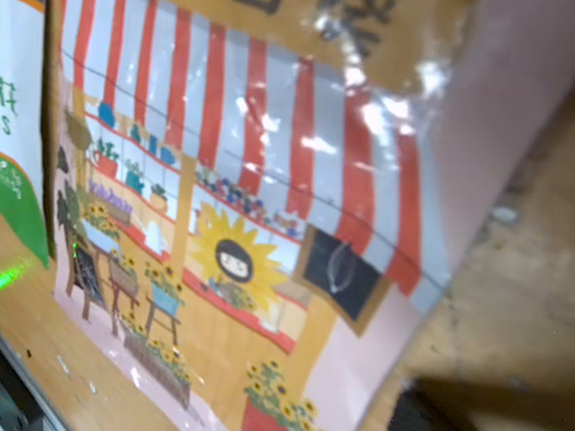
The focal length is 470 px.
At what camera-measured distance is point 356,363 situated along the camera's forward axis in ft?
0.361

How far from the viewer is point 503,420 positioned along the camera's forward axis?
0.097 metres

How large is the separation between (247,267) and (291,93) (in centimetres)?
4.3

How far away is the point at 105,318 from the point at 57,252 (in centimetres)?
3.2

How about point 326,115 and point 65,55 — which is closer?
point 326,115

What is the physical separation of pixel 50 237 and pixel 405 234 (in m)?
0.142

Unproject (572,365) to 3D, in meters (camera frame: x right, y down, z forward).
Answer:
(0.040, 0.020, 0.087)

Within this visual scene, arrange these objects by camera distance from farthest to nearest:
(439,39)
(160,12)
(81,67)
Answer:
(81,67), (160,12), (439,39)

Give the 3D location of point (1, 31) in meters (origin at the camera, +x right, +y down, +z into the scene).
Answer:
(-0.092, -0.056, 0.130)

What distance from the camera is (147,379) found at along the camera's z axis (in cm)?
16.8

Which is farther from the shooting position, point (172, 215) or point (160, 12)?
point (172, 215)

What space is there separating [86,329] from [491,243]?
0.497ft

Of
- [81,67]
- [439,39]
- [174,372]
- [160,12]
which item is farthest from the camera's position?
[174,372]

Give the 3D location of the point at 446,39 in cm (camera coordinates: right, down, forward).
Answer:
(2.2, -2.4, 7.3)

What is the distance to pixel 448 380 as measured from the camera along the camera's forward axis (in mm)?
99

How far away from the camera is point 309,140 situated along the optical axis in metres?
0.091

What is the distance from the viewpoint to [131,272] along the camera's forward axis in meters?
0.144

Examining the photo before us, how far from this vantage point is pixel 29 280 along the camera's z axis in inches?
8.08

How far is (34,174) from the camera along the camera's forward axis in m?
0.156

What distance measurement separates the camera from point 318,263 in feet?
0.339

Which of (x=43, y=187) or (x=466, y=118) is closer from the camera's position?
(x=466, y=118)

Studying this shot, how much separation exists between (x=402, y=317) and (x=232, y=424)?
7.3cm
